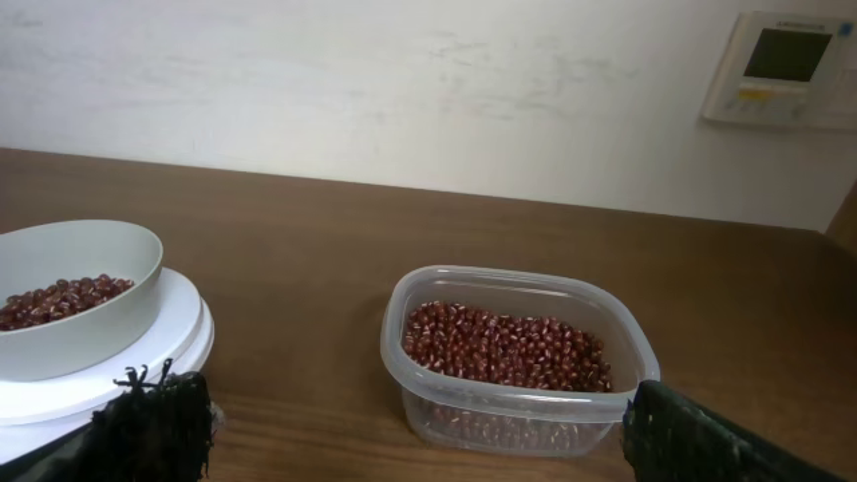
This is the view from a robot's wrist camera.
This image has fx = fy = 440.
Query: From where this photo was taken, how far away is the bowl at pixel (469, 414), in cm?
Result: Depth: 24 cm.
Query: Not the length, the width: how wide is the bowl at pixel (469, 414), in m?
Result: Probably around 0.16 m.
